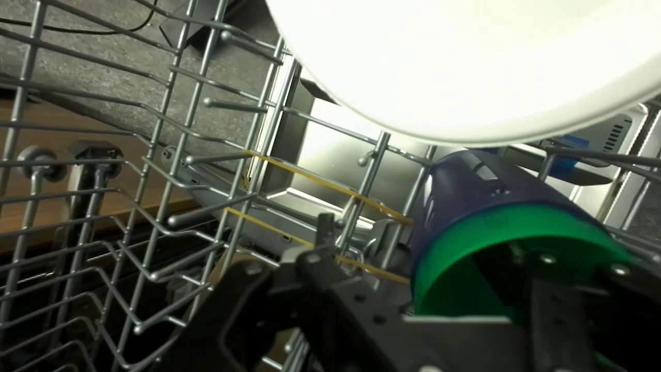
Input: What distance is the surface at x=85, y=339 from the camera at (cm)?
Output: 32.6 centimetres
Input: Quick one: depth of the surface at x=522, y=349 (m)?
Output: 0.085 metres
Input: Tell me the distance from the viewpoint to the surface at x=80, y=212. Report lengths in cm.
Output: 29.6 centimetres
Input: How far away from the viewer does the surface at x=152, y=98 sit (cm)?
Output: 93.4 centimetres
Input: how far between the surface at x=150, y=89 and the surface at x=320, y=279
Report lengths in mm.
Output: 975 millimetres
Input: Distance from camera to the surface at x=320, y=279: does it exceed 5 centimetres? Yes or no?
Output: Yes
